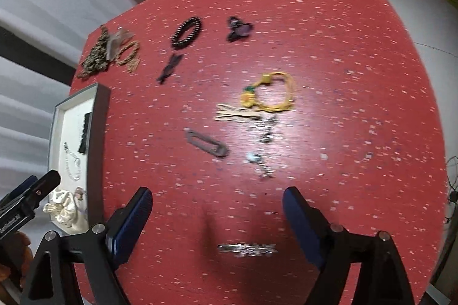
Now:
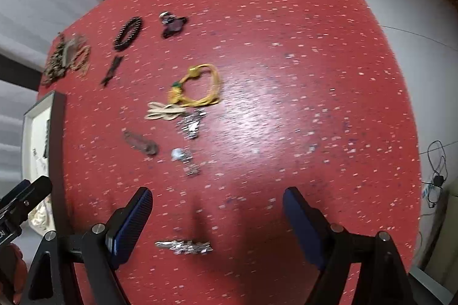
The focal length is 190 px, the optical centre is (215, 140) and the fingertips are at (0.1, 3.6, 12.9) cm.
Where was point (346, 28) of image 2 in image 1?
[391, 49]
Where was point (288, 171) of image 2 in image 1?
[349, 176]
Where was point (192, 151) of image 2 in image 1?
[265, 155]
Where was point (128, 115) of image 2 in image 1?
[192, 114]
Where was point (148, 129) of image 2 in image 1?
[216, 130]
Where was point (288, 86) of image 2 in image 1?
[349, 99]
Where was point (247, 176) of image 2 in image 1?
[316, 180]
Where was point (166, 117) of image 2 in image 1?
[237, 120]
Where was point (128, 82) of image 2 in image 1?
[190, 81]
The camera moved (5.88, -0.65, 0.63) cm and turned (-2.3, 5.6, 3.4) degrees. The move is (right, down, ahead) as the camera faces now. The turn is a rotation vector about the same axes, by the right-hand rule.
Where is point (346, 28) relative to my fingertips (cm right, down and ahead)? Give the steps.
In image 1: (391, 49)
Lens distortion: too large to triangulate
Estimated depth ~ 16.8 cm
Right of the camera ~ 16.9 cm
Down from the camera ~ -14.4 cm
Offset = (right, down, depth) - fingertips = (16.9, -14.4, 16.8) - (0.1, 3.6, 12.9) = (16.8, -18.0, 3.9) cm
Between the fingers? no
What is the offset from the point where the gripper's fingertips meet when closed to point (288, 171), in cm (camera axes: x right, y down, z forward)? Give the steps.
In image 1: (349, 176)
Lens distortion: too large to triangulate
Estimated depth ~ 17.1 cm
Right of the camera ~ 7.0 cm
Down from the camera ~ 3.0 cm
Offset = (right, down, depth) - fingertips = (7.0, 3.0, 17.1) - (0.1, 3.6, 12.9) = (6.9, -0.6, 4.2) cm
Between the fingers? no
